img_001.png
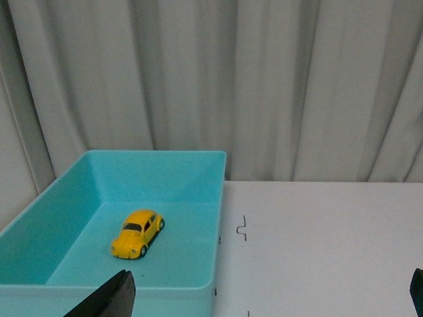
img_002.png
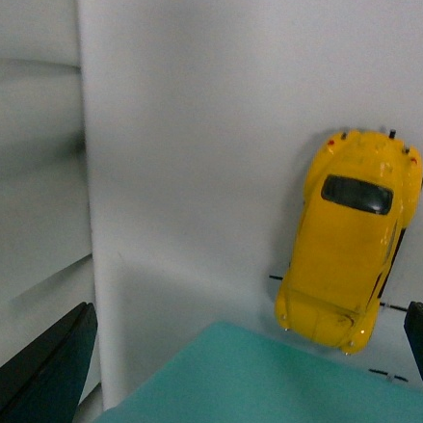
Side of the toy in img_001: left.
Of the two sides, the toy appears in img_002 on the right.
